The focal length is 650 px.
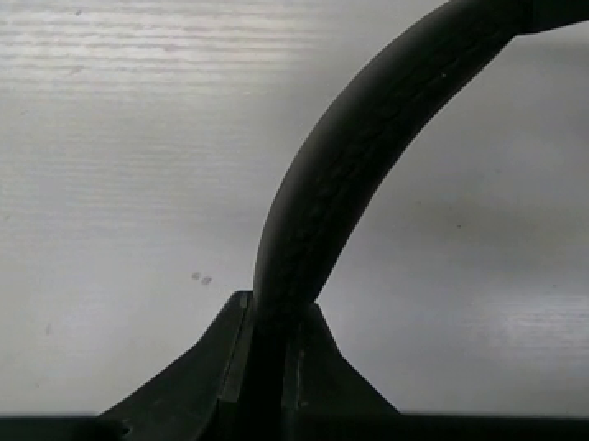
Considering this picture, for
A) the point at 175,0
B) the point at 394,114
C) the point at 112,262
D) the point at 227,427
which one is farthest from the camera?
the point at 112,262

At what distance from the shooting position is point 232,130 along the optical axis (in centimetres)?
28.5

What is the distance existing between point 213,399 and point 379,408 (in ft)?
0.072

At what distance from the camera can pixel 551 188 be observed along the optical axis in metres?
0.290

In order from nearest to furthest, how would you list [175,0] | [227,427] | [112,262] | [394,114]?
1. [227,427]
2. [394,114]
3. [175,0]
4. [112,262]

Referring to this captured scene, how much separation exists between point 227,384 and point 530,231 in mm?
235

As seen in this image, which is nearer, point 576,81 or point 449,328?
point 576,81

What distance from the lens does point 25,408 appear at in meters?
0.314

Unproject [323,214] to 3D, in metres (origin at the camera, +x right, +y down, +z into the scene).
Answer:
(0.005, -0.001, 0.109)

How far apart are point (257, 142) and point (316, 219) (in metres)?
0.181

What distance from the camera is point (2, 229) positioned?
0.295 metres

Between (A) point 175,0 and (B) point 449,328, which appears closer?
(A) point 175,0

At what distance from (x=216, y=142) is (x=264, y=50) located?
45 millimetres

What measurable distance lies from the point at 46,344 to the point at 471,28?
0.266 m

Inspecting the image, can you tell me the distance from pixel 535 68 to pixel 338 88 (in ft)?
0.282

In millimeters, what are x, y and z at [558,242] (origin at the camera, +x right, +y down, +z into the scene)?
(122, 10, 295)

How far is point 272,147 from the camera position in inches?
11.29

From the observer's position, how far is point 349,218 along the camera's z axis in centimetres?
11.1

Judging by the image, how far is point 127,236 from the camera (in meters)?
0.295

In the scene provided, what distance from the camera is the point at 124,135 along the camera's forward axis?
28.6 centimetres

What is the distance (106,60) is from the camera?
27.9 centimetres

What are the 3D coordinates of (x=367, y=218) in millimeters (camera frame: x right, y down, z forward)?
(33, -1, 293)

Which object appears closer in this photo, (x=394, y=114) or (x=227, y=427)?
(x=227, y=427)
